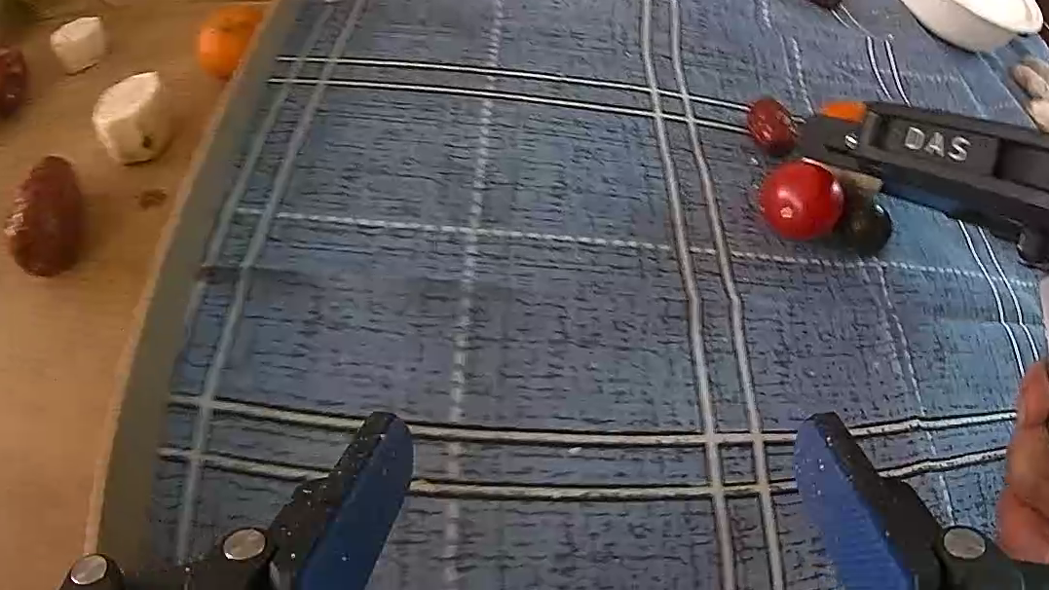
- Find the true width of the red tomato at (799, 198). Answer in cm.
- 3.0cm
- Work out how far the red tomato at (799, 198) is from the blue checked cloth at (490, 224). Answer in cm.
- 10.9cm
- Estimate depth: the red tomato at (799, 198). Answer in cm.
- 20.7cm
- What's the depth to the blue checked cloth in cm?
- 19.5cm
